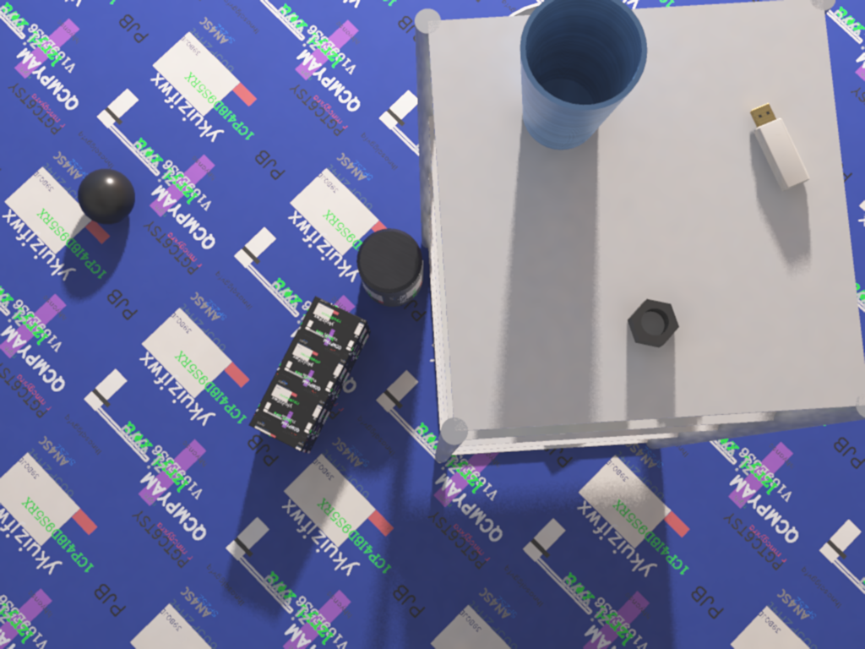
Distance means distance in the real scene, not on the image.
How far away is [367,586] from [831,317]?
0.777 meters

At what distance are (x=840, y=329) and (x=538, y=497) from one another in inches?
27.31

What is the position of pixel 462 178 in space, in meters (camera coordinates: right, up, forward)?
(0.019, 0.091, 0.711)

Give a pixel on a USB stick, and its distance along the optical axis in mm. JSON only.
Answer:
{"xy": [779, 148], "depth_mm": 705}

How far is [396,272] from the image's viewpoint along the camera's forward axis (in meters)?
1.275

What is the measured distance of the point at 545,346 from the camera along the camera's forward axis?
0.697m

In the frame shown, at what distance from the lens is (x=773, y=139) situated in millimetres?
706

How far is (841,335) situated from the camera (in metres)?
0.698

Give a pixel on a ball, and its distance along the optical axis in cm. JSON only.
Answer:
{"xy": [106, 196], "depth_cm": 133.3}

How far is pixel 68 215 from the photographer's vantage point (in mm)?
1395

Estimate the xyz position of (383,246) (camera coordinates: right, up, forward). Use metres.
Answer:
(-0.055, 0.088, 1.279)

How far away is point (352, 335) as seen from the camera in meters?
1.280

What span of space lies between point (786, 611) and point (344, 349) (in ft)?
1.969

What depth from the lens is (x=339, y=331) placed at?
50.42 inches

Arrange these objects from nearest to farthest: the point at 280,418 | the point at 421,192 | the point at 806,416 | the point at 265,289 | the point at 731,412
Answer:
the point at 731,412 → the point at 806,416 → the point at 421,192 → the point at 280,418 → the point at 265,289

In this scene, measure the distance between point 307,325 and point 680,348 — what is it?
2.143 feet

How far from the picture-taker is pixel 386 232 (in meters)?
1.281

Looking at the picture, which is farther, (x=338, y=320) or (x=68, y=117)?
(x=68, y=117)

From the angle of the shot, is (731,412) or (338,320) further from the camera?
(338,320)
